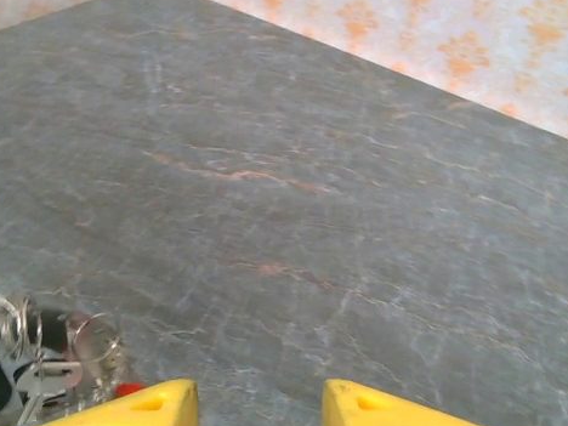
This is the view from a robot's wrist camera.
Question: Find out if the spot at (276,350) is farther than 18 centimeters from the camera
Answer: Yes.

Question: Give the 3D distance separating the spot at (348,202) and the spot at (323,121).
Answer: About 12.5 centimeters, straight-line.

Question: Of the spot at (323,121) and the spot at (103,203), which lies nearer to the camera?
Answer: The spot at (103,203).

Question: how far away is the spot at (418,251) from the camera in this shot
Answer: Somewhere near 38.2 centimeters.

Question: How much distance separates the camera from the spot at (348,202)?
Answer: About 41.9 centimeters.

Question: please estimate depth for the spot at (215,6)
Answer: The depth is 71.9 centimeters.

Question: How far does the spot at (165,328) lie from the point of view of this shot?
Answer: Looks like 31.7 centimeters.

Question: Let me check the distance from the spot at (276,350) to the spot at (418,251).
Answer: I'd say 14.5 centimeters.

